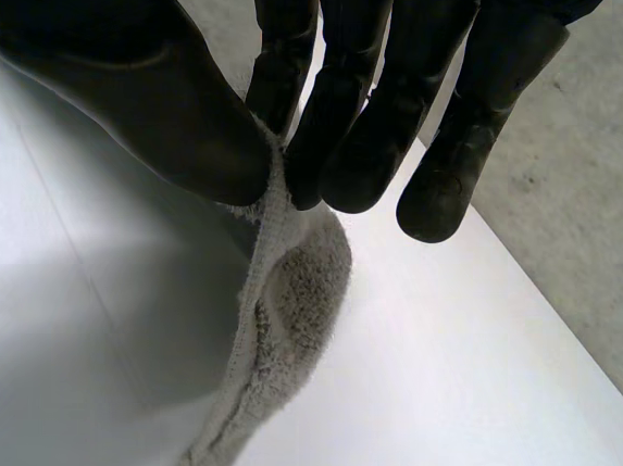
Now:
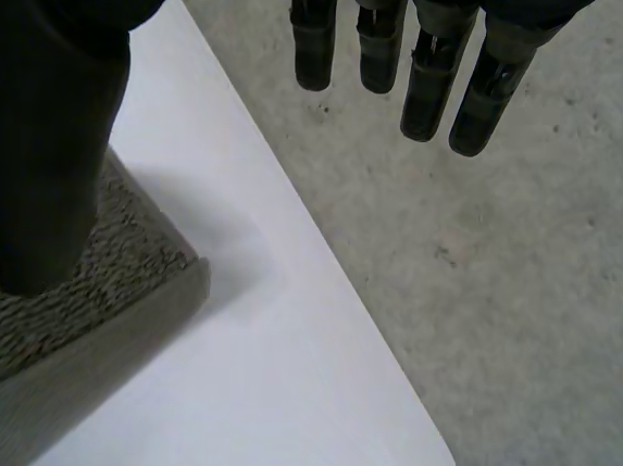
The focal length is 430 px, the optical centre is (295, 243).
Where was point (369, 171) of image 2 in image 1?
[579, 228]
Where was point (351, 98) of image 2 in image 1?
[555, 167]
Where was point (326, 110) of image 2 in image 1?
[531, 180]
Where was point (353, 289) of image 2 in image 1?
[574, 335]
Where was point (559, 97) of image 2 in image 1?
out of view
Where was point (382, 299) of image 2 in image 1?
[606, 344]
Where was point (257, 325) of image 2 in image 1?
[511, 378]
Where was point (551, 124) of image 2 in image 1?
out of view
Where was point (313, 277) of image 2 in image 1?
[539, 331]
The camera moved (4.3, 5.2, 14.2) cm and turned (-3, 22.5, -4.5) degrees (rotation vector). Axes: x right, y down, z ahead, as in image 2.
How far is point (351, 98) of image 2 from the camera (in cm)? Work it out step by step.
Match in image 1: (555, 167)
Lens distortion: small
With the camera's turn undone = (555, 167) rotated by (3, -22.5, 4.5) degrees = (367, 167)
Shift in y = 167 - 98 = 69 px
Pixels from centre = 167 - 243 = -76 px
Depth = (focal length * move down - pixels from centre * move ahead) / shift = (430 * 5.2 - (-76) * 14.2) / 69 = (2236 - (-1079.2)) / 69 = 3315.2 / 69 = 48.0 cm
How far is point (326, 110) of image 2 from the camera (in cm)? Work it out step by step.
Match in image 1: (531, 180)
Lens distortion: small
With the camera's turn undone = (531, 180) rotated by (3, -22.5, 4.5) degrees = (348, 176)
Shift in y = 176 - 110 = 66 px
Pixels from centre = 176 - 243 = -67 px
Depth = (focal length * move down - pixels from centre * move ahead) / shift = (430 * 5.2 - (-67) * 14.2) / 66 = (2236 - (-951.4)) / 66 = 3187.4 / 66 = 48.3 cm
